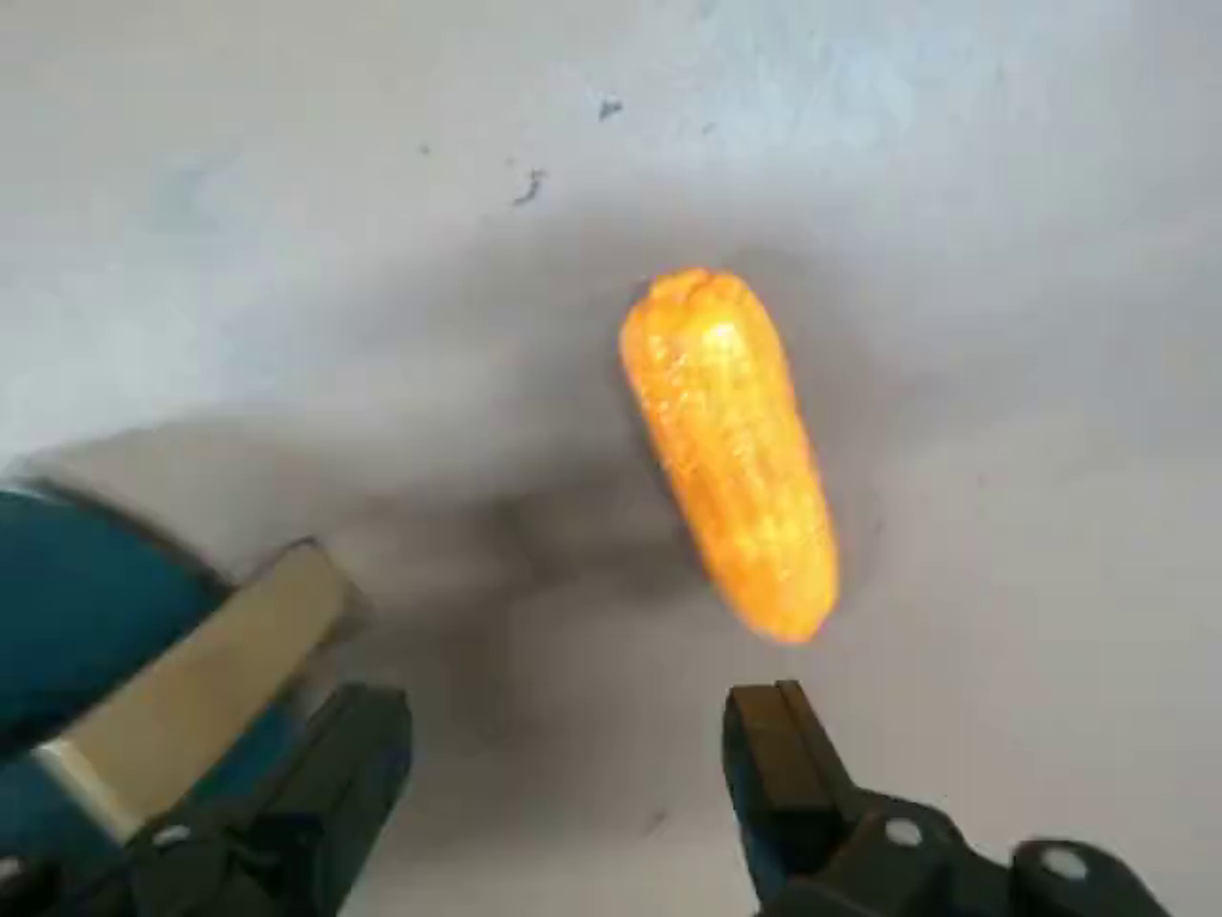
the corn at (701, 354) aperture needed: 4.5 cm
